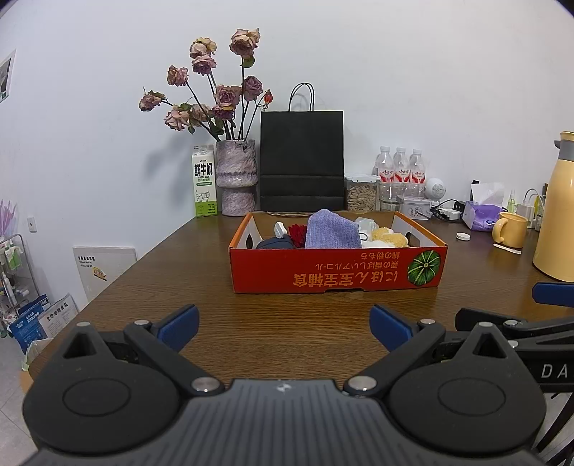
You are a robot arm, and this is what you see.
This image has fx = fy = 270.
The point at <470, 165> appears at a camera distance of 820 millimetres.
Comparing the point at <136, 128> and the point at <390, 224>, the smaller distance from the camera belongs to the point at <390, 224>.
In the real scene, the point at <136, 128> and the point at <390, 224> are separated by 938 millimetres, point to point.
